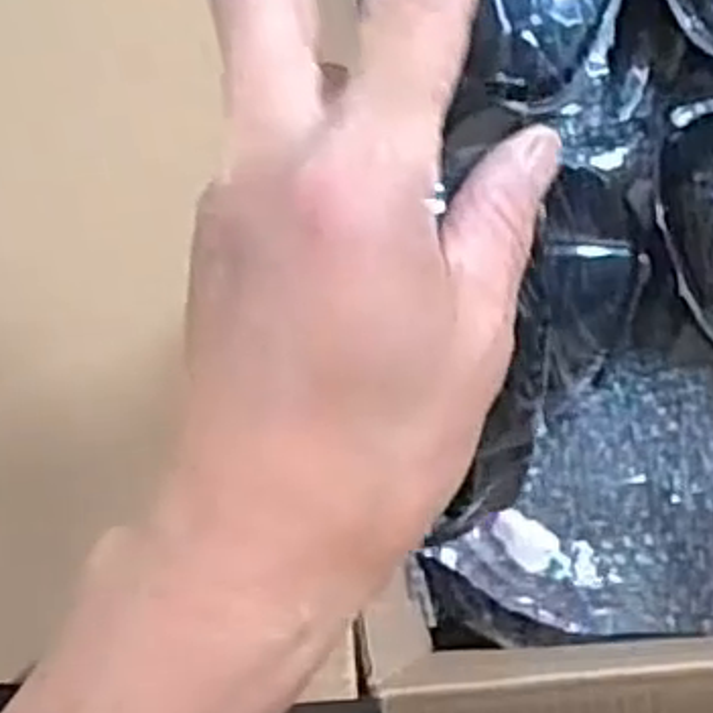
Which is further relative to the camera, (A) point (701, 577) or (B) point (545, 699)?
(A) point (701, 577)

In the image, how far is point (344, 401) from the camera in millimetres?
252

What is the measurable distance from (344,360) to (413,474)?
30 millimetres

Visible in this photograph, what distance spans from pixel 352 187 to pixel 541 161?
75 mm

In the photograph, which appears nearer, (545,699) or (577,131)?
(545,699)

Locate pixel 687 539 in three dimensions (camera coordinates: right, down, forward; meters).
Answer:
(0.162, 0.089, 0.599)

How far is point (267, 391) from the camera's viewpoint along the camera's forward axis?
0.860 ft

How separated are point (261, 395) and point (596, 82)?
43.6cm

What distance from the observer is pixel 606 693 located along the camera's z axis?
17.61 inches

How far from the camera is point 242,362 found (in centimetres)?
26.4

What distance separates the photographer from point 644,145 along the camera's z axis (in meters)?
0.649

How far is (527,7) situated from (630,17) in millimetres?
62

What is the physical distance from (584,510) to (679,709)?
0.539 feet

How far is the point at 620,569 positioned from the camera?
0.601 m

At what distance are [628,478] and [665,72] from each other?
0.700ft

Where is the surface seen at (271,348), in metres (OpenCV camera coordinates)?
(-0.018, -0.002, 0.261)

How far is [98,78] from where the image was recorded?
532 mm

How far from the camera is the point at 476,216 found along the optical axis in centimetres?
28.3

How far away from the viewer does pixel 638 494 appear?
0.607 m

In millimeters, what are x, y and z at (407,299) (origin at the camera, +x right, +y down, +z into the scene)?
(10, -11, 250)
